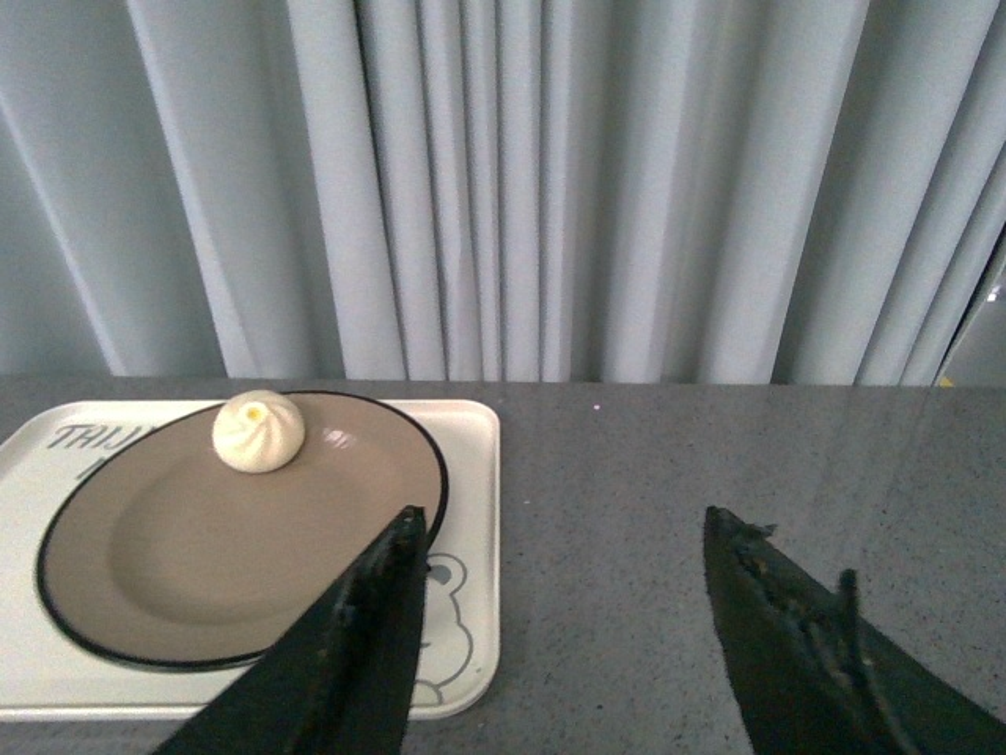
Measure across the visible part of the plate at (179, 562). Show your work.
Real size ~ 22.3 cm
Edge pixels: (68, 635), (398, 412)
Size in the image = sqrt((398 - 68)**2 + (635 - 412)**2) = 398 px
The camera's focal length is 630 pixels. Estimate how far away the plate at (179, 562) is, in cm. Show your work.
Depth = focal length * real size / size in the image = 630 * 22.3 / 398 = 35.3 cm
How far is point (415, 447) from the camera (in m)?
0.415
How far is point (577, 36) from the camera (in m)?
0.415
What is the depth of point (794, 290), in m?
0.560
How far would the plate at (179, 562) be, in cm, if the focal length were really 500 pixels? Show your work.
Depth = focal length * real size / size in the image = 500 * 22.3 / 398 = 28.0 cm
